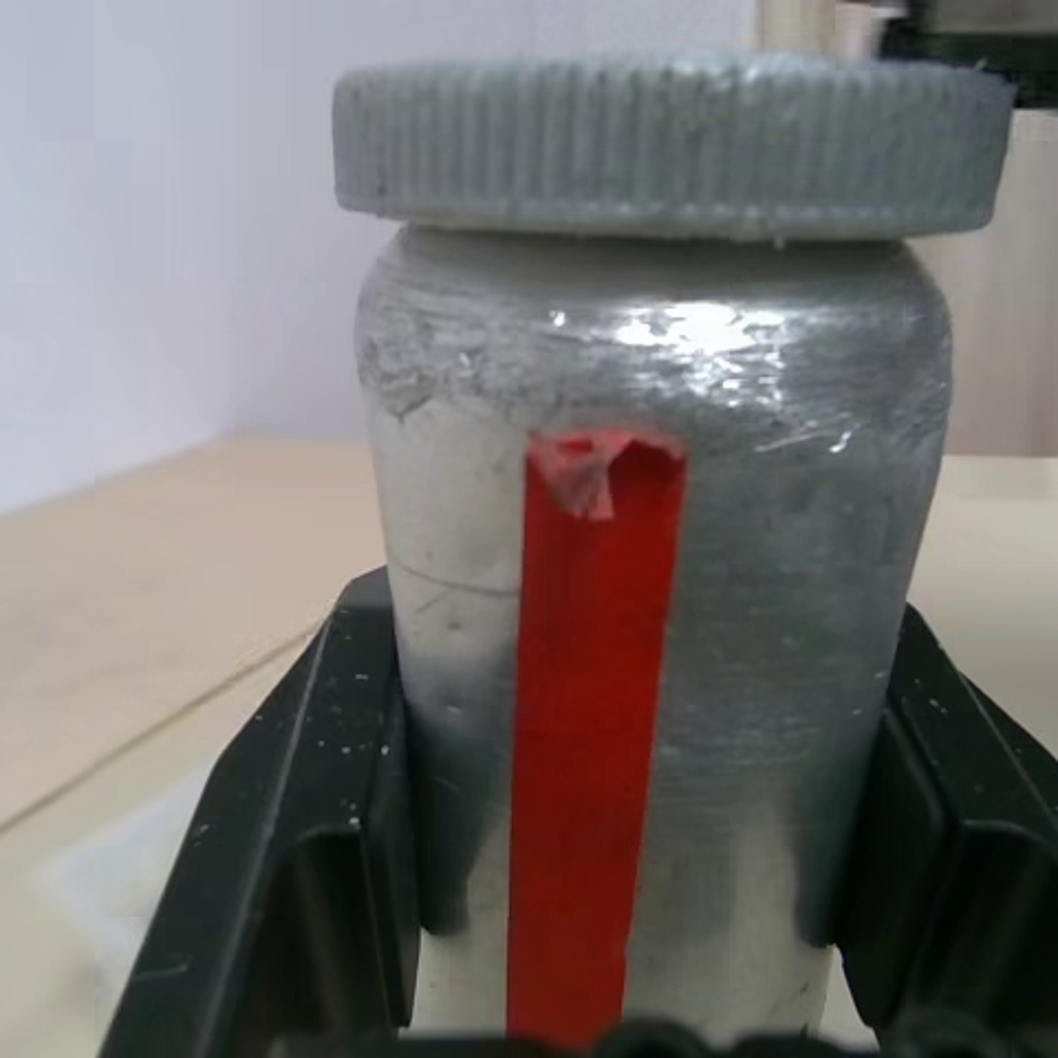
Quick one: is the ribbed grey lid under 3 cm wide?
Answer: yes
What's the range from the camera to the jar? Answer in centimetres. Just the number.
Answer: 5.5
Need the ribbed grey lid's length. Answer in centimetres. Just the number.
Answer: 4.6
